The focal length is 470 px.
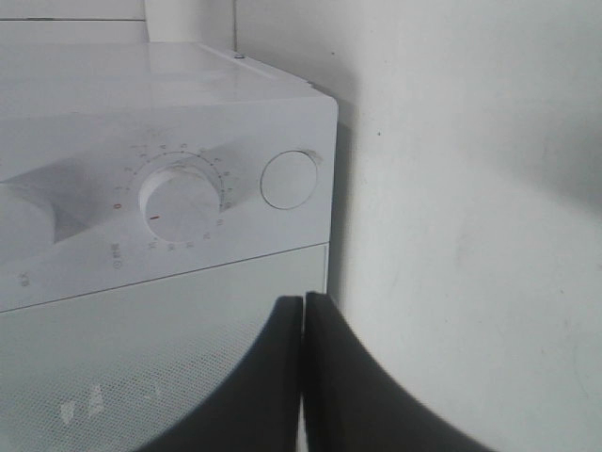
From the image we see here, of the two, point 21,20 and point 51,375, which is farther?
point 21,20

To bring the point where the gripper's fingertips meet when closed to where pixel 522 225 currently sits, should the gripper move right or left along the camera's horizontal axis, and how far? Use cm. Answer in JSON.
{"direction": "right", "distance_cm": 8.3}

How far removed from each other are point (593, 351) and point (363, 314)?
0.157m

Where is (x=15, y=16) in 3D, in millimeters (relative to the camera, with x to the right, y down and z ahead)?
(-525, -352, 871)

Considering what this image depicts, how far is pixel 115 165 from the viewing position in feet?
0.734

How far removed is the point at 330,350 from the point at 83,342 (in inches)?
8.31

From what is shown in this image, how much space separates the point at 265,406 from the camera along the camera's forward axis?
0.070m

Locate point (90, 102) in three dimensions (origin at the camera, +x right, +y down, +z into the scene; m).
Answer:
(-0.100, -0.050, 0.225)

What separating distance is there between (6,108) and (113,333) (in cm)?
12.6

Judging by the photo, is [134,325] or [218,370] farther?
[218,370]

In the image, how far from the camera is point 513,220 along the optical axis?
182 mm

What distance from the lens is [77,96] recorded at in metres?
0.234

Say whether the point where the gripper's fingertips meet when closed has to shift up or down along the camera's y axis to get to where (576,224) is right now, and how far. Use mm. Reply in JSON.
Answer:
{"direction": "up", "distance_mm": 26}

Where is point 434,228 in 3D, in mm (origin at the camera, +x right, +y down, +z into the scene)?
(64, 10, 226)

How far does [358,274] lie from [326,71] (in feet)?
0.435

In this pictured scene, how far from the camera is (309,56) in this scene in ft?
1.061

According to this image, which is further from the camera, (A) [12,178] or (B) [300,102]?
(B) [300,102]

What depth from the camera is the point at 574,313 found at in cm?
16.4

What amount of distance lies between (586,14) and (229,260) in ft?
0.659

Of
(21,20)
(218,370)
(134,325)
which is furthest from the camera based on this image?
(21,20)

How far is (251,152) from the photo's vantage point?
0.819 ft

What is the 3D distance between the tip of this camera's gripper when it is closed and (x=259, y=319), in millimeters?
185

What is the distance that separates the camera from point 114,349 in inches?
10.39

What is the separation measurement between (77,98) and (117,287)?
0.098 m

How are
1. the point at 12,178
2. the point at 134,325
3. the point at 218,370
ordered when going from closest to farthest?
1. the point at 12,178
2. the point at 134,325
3. the point at 218,370

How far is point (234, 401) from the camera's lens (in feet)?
0.235

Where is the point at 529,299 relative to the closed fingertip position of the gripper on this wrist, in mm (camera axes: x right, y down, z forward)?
(87, 4, 60)
